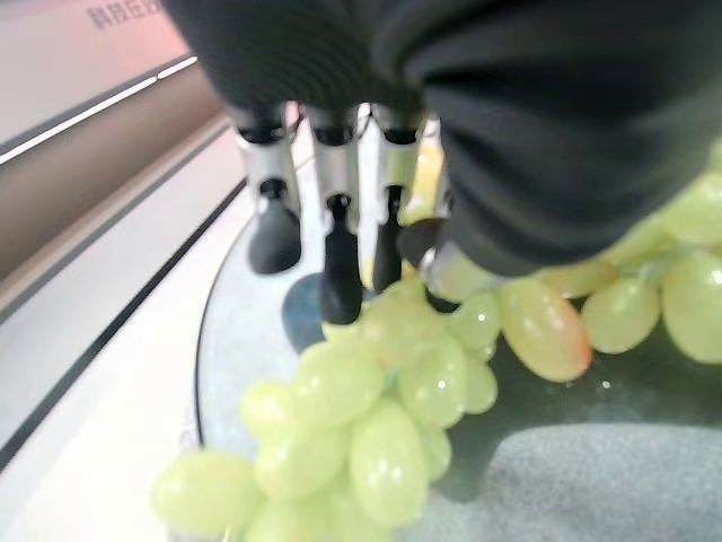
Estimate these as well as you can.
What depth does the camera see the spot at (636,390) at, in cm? Its depth is about 13.3 centimetres.
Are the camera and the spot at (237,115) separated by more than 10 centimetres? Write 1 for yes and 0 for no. 0
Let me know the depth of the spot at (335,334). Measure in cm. 12.8 centimetres or so.
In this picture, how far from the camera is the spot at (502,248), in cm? Somewhere near 6.6 centimetres.
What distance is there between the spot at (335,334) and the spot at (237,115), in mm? That's roughly 76 millimetres.
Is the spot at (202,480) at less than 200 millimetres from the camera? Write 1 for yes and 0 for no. 1
